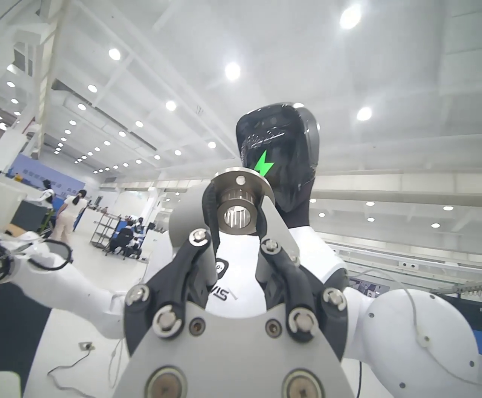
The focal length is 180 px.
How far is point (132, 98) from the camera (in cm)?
526.3
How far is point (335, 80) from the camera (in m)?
3.641
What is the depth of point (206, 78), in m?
4.314
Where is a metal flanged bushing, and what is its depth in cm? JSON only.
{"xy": [240, 188], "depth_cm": 13.3}
